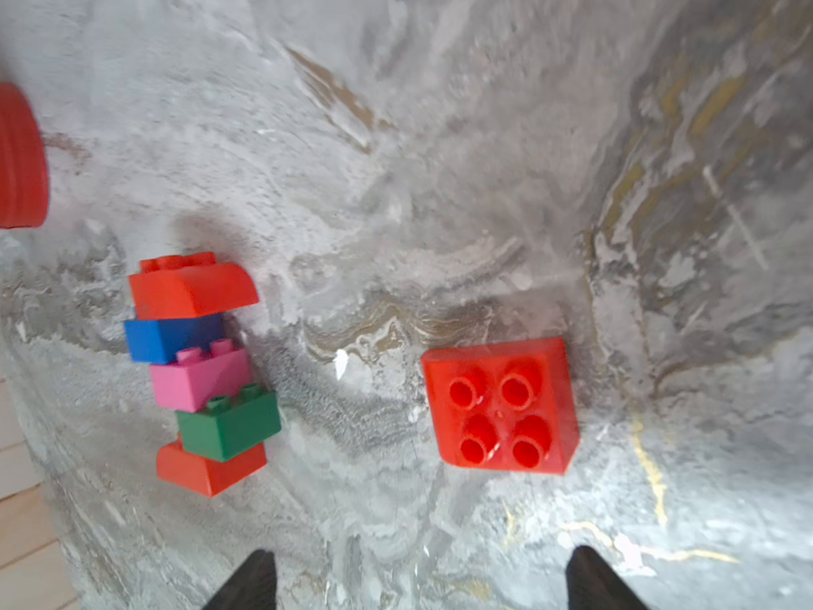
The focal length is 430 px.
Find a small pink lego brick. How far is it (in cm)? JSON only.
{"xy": [205, 376], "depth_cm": 19.1}
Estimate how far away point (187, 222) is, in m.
0.211
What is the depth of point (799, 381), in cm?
9.8
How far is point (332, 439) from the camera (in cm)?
18.9
